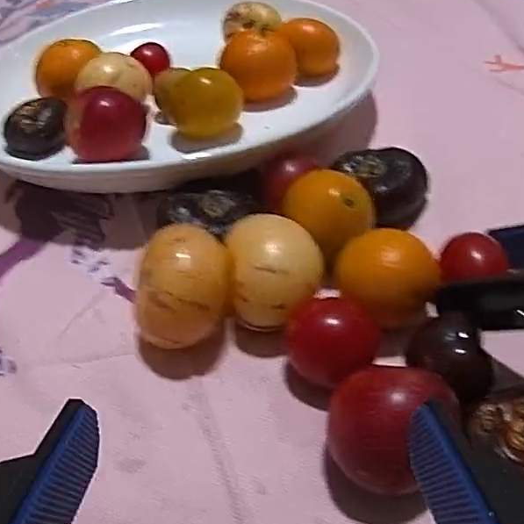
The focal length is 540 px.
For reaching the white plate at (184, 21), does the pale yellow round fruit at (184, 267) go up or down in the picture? up
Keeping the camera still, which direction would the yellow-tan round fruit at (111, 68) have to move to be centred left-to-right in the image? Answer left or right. right
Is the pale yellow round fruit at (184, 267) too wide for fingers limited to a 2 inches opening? no
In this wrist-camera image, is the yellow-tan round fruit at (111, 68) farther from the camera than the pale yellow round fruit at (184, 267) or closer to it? farther
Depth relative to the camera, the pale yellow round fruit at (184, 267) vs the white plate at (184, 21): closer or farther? closer
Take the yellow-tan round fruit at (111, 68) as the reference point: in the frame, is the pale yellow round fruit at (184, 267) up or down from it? down
